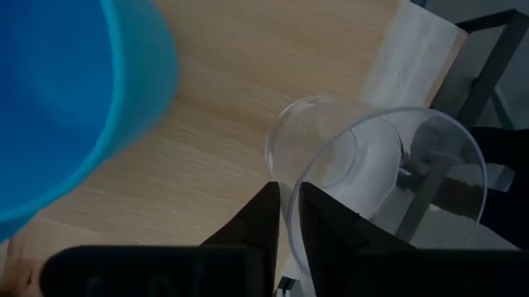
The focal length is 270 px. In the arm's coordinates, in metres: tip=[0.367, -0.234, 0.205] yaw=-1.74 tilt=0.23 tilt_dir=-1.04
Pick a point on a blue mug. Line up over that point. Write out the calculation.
Blue mug: at (88, 73)
Going straight down, the gripper lands at: (266, 162)
Error right in the picture ~ -0.092 m
Error up in the picture ~ 0.053 m
Picture right, in the arm's axes = (cos(yaw), sin(yaw)) = (cos(-1.74), sin(-1.74)) = (-0.168, -0.986)
Picture up, in the arm's axes = (-sin(yaw), cos(yaw)) = (0.986, -0.168)
Move = error right * picture right + error up * picture up = -0.092 * (-0.168, -0.986) + 0.053 * (0.986, -0.168) = (0.068, 0.082) m
Goal = tip + move = (0.367, -0.234) + (0.068, 0.082) = (0.435, -0.152) m
Length of the move = sqrt(0.068**2 + 0.082**2) = 0.107 m
Lined up already (within 0.02 m)? 0.107 >= 0.02, so no
